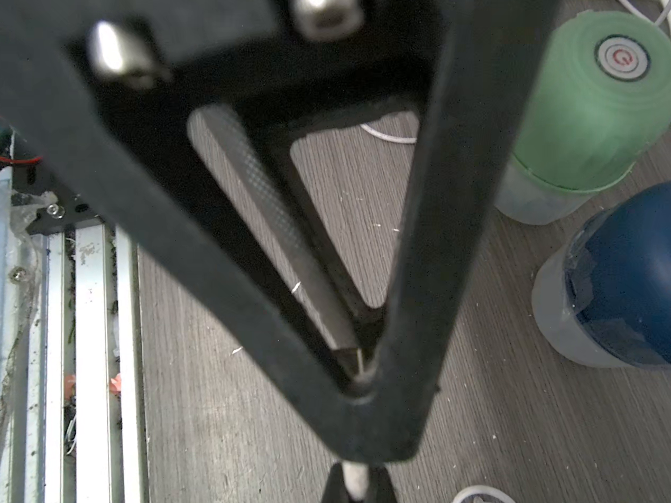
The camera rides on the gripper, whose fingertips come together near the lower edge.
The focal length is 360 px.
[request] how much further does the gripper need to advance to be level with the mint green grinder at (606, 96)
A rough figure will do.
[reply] roughly 14cm
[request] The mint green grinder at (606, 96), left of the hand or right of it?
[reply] right
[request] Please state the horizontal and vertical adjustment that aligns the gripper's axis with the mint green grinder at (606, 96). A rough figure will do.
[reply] right: 12cm / up: 8cm
